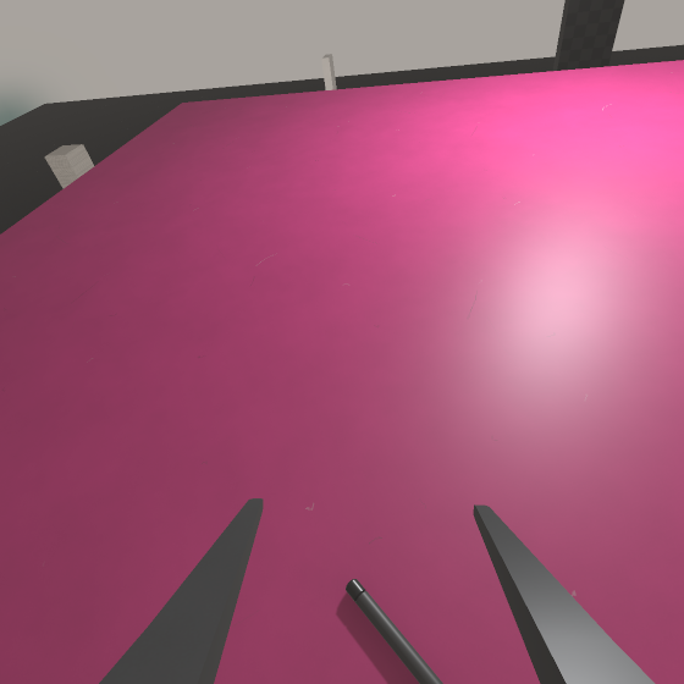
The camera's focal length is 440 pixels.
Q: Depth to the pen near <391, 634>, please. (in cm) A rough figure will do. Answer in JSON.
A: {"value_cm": 21}
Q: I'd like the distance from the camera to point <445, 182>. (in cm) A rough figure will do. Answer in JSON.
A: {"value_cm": 54}
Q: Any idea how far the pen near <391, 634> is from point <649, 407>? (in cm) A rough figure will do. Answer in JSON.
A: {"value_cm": 21}
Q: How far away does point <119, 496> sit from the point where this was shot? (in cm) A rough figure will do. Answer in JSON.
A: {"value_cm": 29}
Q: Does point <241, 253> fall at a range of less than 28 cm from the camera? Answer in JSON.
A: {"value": false}
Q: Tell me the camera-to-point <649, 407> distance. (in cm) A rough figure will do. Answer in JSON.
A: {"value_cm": 28}
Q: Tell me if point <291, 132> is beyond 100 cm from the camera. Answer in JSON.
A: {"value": false}
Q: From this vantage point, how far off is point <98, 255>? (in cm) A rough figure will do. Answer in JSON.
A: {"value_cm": 53}
